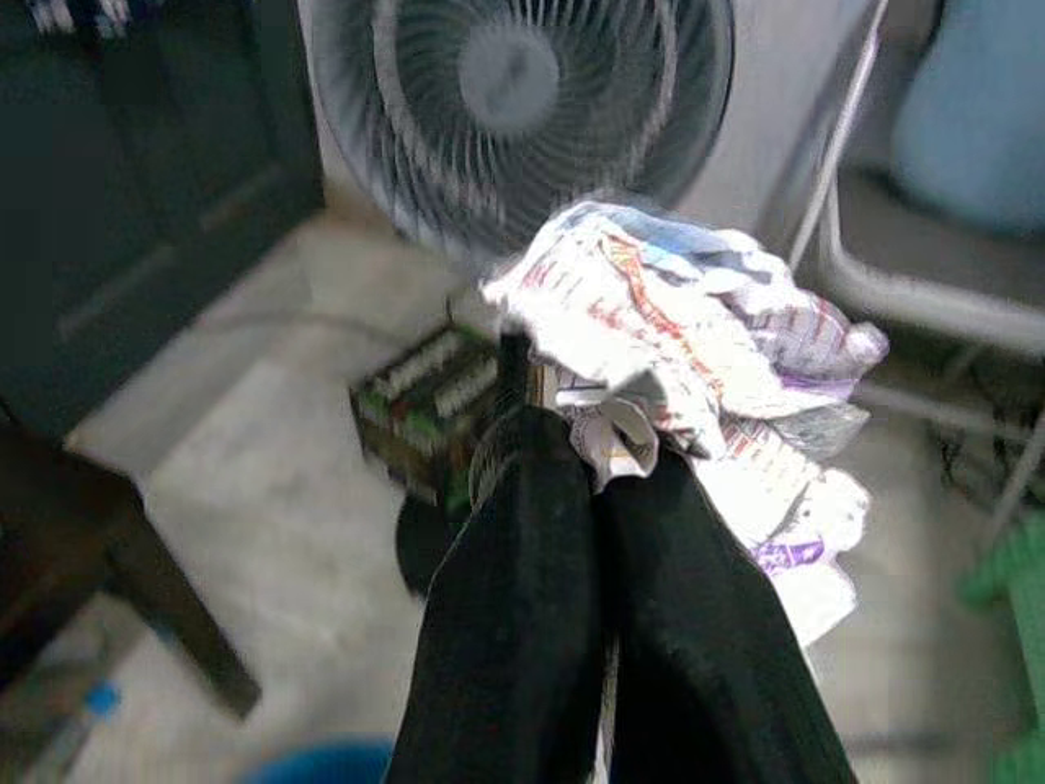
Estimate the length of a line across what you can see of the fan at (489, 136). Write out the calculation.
Real span ~ 24.2 cm
Opposite edges: (335, 136), (715, 136)
Span in pixels = 715 - 335 = 380 px
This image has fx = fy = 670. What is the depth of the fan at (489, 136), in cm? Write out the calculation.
Depth = focal length * real span / span in pixels = 670 * 24.2 / 380 = 42.7 cm
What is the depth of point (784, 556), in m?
0.10
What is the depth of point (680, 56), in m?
0.39
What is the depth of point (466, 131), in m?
0.43
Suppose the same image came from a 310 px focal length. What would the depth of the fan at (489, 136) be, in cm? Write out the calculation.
Depth = focal length * real span / span in pixels = 310 * 24.2 / 380 = 19.7 cm
